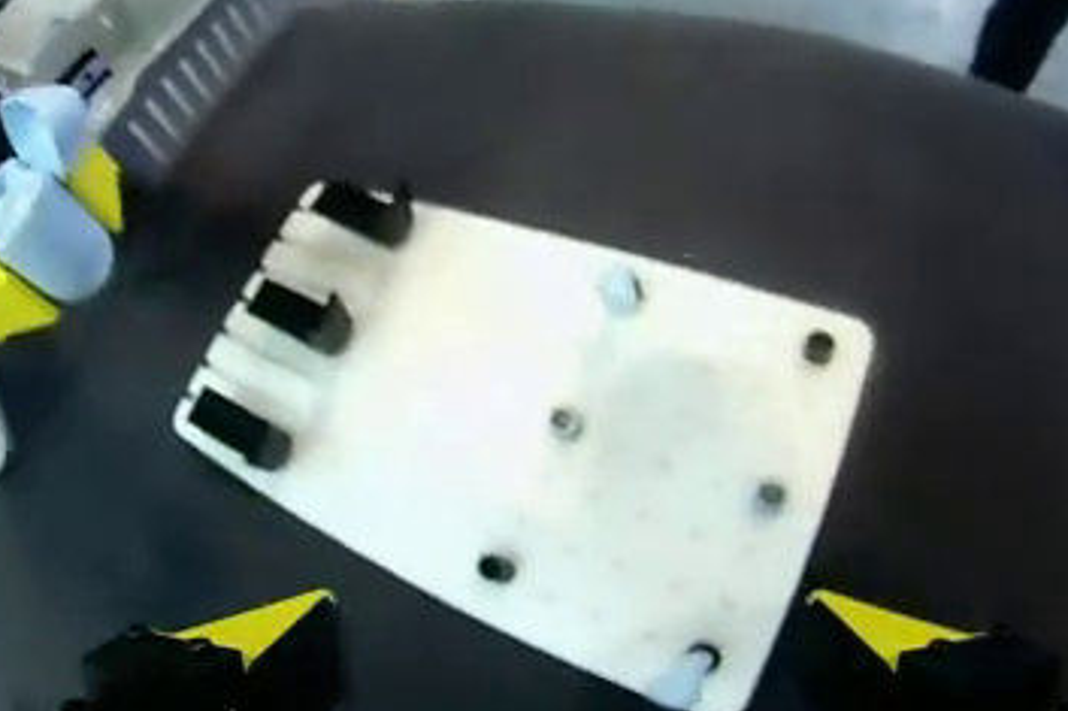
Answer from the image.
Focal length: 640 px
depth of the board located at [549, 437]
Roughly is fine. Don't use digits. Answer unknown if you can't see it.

Twenty-four centimetres.

